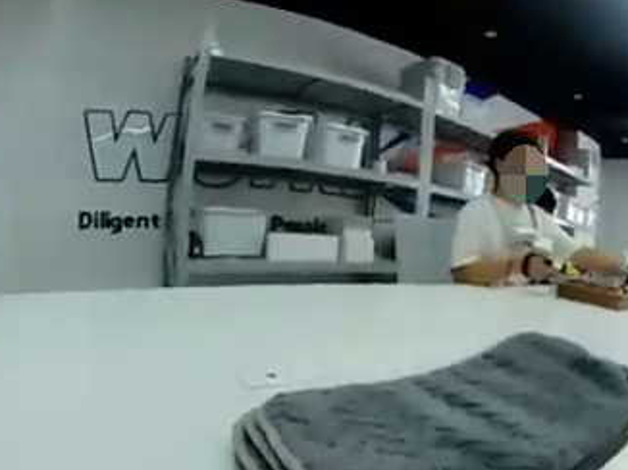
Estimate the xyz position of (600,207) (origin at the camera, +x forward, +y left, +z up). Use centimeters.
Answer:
(549.0, -458.7, 68.6)

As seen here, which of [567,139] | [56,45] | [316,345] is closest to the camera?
[316,345]

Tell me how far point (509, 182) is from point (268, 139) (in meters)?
1.231

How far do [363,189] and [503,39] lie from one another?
6.538 feet

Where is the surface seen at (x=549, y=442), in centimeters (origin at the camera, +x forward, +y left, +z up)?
(20.9, -15.4, -12.9)

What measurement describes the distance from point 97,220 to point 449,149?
9.643 ft

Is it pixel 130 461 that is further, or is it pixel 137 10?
pixel 137 10

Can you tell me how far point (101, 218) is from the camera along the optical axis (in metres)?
2.291

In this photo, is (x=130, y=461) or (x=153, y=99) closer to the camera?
(x=130, y=461)

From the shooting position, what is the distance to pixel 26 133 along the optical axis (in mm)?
1974

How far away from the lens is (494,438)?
21.8 centimetres

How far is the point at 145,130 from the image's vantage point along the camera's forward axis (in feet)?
7.876

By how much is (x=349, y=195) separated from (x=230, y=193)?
3.103ft

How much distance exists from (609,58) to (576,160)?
5.685ft

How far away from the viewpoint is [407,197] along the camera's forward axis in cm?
327.2

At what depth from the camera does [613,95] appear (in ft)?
12.200

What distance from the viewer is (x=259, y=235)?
240.8 cm

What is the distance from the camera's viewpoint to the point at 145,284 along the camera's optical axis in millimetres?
2435

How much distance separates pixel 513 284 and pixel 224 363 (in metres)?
1.322

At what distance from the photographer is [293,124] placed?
215.8cm

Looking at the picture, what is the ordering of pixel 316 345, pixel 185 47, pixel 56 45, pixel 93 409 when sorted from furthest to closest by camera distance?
pixel 185 47
pixel 56 45
pixel 316 345
pixel 93 409

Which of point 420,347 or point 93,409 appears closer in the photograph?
point 93,409

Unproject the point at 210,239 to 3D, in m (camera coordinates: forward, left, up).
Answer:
(2.247, 0.576, -0.014)
